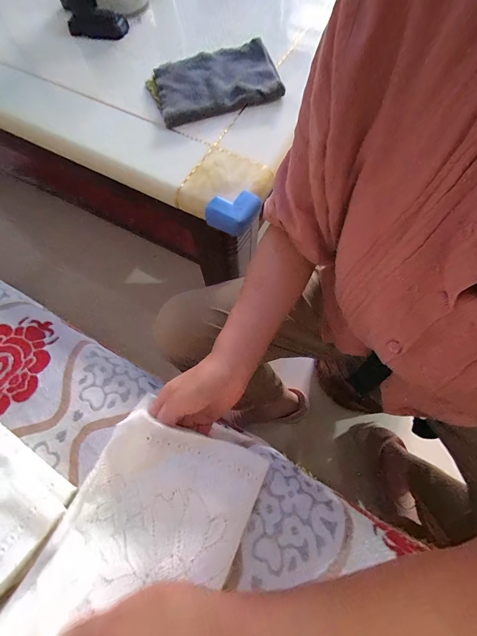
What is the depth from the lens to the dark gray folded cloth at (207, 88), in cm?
49.8
